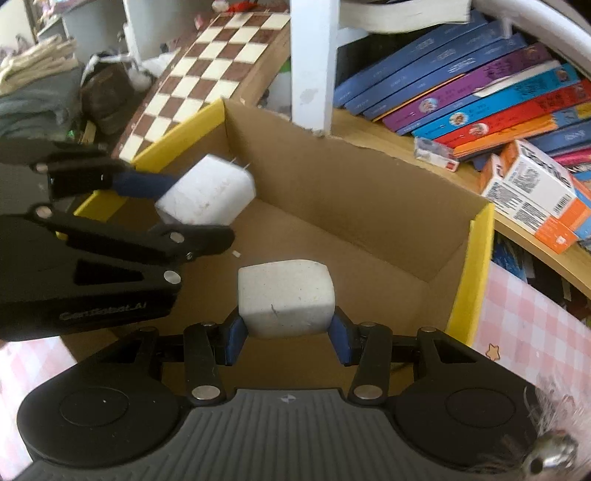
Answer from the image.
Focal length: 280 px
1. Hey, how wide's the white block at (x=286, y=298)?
Roughly 4.4 centimeters.
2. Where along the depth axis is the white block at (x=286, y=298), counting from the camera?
Roughly 12.4 centimeters.
